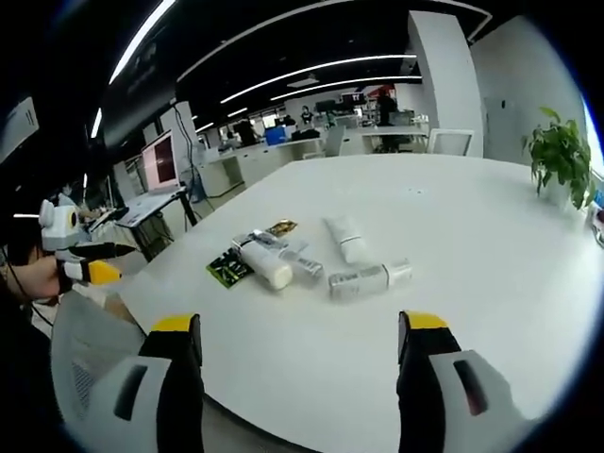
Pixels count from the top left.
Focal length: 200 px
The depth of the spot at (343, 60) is 3.41 metres.
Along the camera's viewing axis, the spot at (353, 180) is 0.69 metres out.
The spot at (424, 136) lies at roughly 1.86 metres from the camera.
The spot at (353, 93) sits 4.13 metres from the camera.
